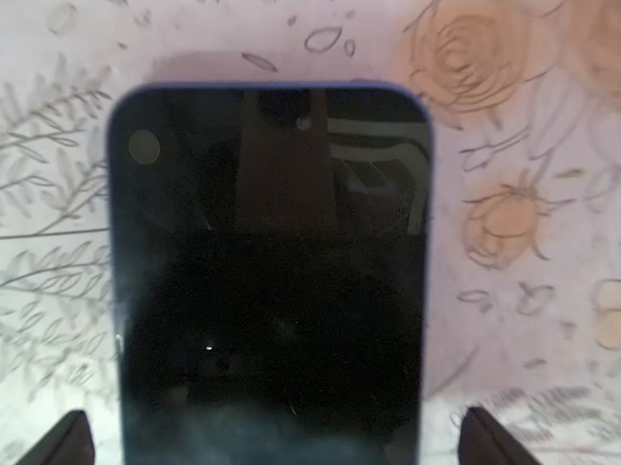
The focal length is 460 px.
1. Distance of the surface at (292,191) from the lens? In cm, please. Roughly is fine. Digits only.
10
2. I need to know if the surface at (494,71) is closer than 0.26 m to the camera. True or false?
true
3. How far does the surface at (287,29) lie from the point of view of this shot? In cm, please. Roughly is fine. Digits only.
10
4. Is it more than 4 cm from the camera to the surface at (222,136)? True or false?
true
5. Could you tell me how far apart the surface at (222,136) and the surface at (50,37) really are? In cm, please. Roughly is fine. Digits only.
5
